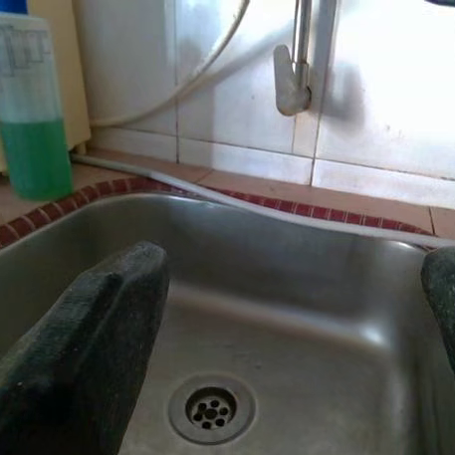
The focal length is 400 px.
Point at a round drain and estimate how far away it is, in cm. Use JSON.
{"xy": [210, 410], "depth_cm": 38.9}
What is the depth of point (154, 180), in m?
0.476
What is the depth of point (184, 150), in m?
0.529
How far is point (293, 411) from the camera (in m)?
0.388
